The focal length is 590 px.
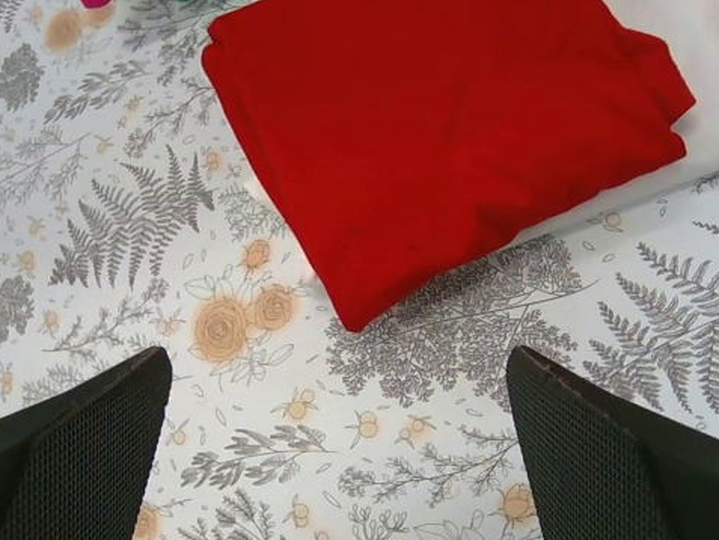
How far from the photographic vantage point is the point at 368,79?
0.325 metres

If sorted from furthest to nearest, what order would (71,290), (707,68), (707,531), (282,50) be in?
(71,290) > (282,50) > (707,68) > (707,531)

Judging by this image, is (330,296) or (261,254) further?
(261,254)

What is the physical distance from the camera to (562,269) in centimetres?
32.9

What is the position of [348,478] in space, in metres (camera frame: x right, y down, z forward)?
(-0.006, 0.123, 0.346)

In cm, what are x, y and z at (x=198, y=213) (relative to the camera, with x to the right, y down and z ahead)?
(-11.5, -4.0, 41.8)

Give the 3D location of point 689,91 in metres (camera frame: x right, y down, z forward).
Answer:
(0.154, -0.083, 0.280)

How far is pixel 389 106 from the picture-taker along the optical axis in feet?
1.049

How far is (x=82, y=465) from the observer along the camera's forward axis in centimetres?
9.7

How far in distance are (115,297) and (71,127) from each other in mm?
156

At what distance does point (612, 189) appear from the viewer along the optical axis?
0.311 metres

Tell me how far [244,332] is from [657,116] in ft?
0.870

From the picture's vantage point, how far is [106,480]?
0.107 m

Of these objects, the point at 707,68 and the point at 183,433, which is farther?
the point at 183,433

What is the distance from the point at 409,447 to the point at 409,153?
0.165 meters

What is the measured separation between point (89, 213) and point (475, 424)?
1.074 ft

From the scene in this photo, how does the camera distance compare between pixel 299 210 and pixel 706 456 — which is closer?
pixel 706 456

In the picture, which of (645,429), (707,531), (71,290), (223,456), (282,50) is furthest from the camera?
(71,290)

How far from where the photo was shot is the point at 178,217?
424mm

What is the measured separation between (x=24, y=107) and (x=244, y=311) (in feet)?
0.960

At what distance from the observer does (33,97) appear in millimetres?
500

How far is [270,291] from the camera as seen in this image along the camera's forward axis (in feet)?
1.271

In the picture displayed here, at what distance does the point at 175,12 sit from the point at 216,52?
125 mm
